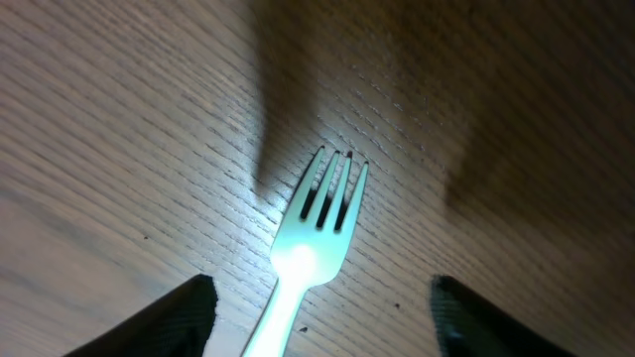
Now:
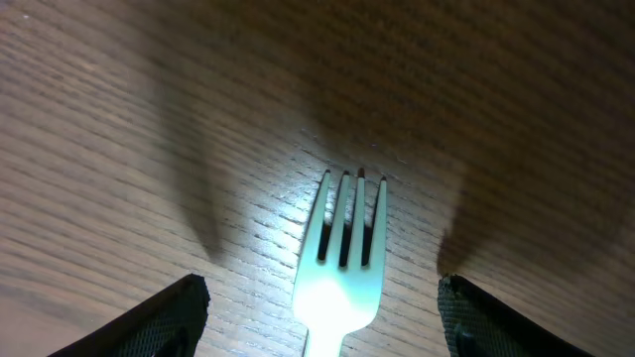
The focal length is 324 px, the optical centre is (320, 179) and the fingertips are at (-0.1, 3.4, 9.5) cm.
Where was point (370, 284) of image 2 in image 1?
[337, 249]
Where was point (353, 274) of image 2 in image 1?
[326, 235]
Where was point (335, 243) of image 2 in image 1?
[317, 207]
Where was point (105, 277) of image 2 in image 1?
[111, 201]
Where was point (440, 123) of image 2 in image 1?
[420, 125]
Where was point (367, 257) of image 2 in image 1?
[340, 224]
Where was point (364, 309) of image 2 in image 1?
[327, 270]
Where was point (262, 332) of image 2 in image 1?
[237, 276]
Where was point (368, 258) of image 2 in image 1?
[341, 225]
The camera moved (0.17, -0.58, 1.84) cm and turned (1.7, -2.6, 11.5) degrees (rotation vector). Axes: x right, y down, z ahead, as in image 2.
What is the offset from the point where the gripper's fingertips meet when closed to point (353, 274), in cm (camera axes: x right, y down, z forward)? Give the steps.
Match in image 1: (326, 235)
Lens distortion: small
With the camera's turn undone = (326, 235) rotated by (-1.7, 2.6, -11.5) degrees = (353, 241)
Shift in y = 241 - 274 = -33 px
Pixels from centre = 241 - 179 = 62 px
Depth = (focal length × move down - pixels from centre × move ahead) / shift = (324 × (-0.58) - 62 × 1.84) / (-33) = (-187.92 - 114.08) / (-33) = -302 / (-33) = 9.2 cm
Right of the camera = (x - centre x) × depth / focal length = (353 - 320) × 9.2 / 324 = 0.9 cm
Down from the camera = (y - centre y) × depth / focal length = (274 - 179) × 9.2 / 324 = 2.7 cm
Offset = (right, down, depth) - fingertips = (0.9, 2.7, 9.2) - (-0.1, 3.4, 9.5) = (1.0, -0.7, -0.3) cm
Between the fingers? yes
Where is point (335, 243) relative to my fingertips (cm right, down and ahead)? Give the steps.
Match in image 1: (317, 207)
Lens distortion: small
With the camera's turn undone = (317, 207) rotated by (-1.7, 2.6, -11.5) degrees = (338, 215)
Shift in y = 215 - 243 = -28 px
Pixels from centre = 215 - 179 = 36 px
Depth = (focal length × move down - pixels from centre × move ahead) / shift = (324 × (-0.58) - 36 × 1.84) / (-28) = (-187.92 - 66.24) / (-28) = -254.16 / (-28) = 9.1 cm
Right of the camera = (x - centre x) × depth / focal length = (335 - 320) × 9.1 / 324 = 0.4 cm
Down from the camera = (y - centre y) × depth / focal length = (243 - 179) × 9.1 / 324 = 1.8 cm
Offset = (right, down, depth) - fingertips = (0.4, 1.8, 9.1) - (-0.1, 3.4, 9.5) = (0.5, -1.6, -0.4) cm
Between the fingers? maybe
